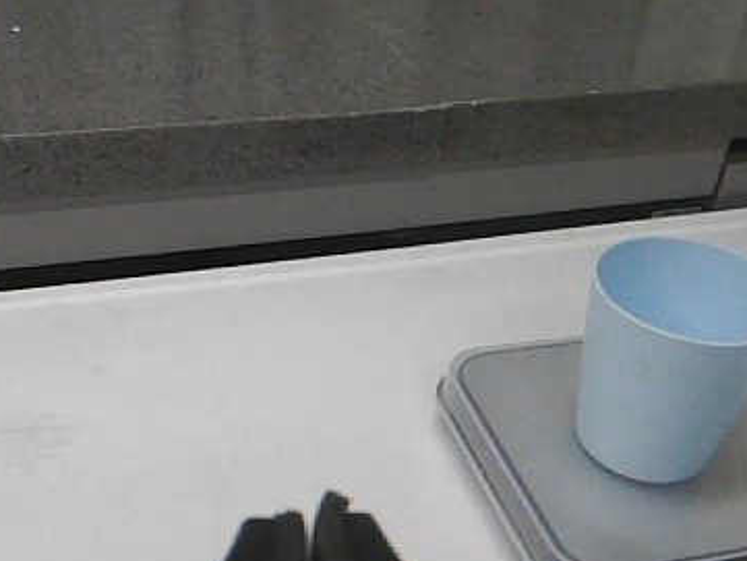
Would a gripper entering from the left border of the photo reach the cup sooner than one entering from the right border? No.
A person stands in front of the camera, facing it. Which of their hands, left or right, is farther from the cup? Right.
